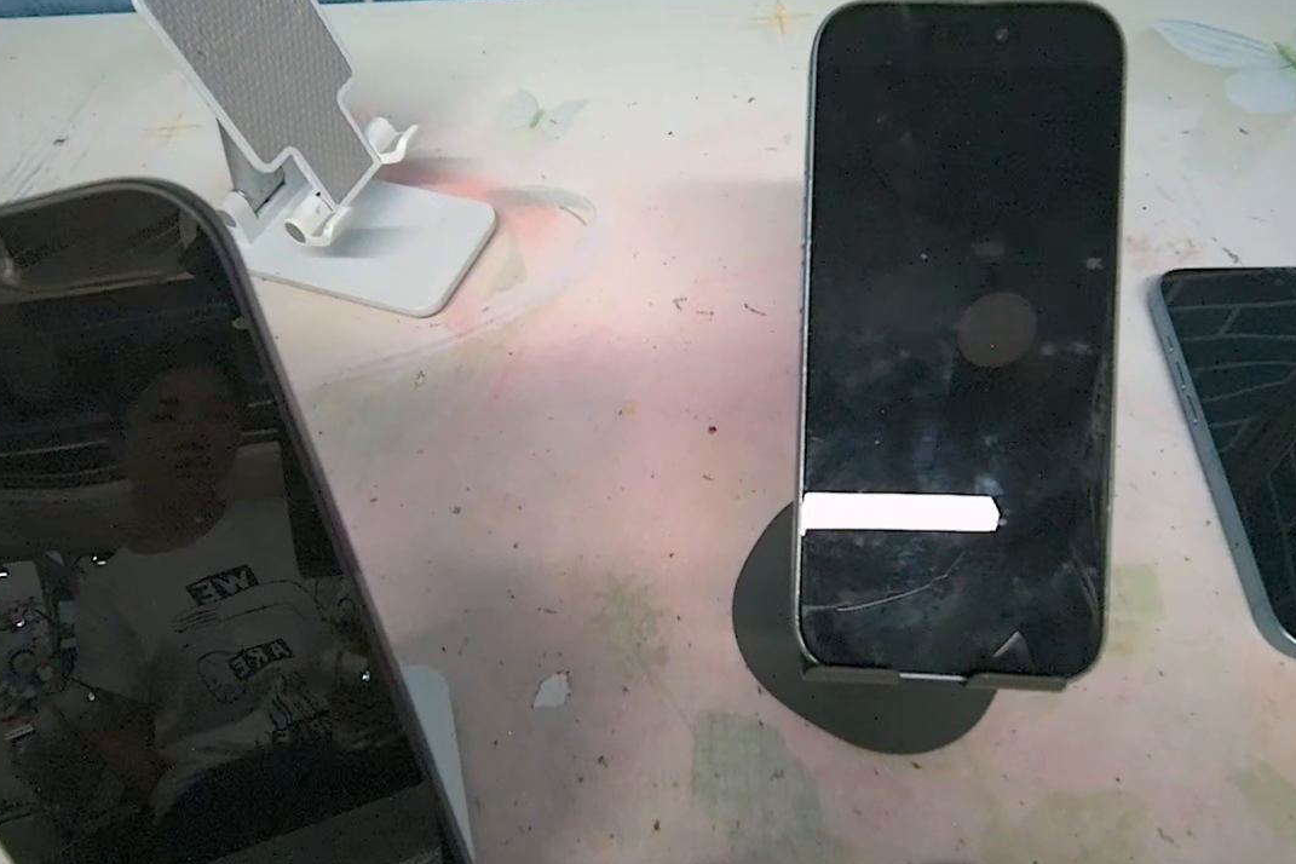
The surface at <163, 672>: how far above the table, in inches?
4.5 inches.
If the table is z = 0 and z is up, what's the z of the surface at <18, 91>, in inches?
0.0 inches.
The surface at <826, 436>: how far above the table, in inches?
3.3 inches.
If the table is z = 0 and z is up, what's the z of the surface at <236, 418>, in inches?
5.7 inches.
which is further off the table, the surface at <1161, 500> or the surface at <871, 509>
The surface at <871, 509>.
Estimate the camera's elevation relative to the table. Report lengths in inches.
9.4 inches.
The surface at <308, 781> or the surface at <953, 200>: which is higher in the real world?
The surface at <953, 200>.
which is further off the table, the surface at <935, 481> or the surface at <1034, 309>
The surface at <1034, 309>.
